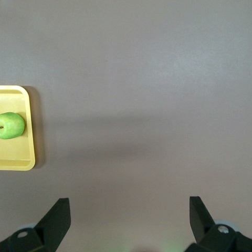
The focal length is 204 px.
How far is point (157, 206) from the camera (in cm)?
65.8
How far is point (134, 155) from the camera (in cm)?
63.2
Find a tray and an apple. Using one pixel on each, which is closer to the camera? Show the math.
Tray: pixel (6, 159), depth ≈ 66.1 cm
Apple: pixel (9, 125), depth ≈ 56.6 cm
Compare the depths: 56.6 < 66.1
Answer: apple
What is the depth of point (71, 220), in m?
0.689
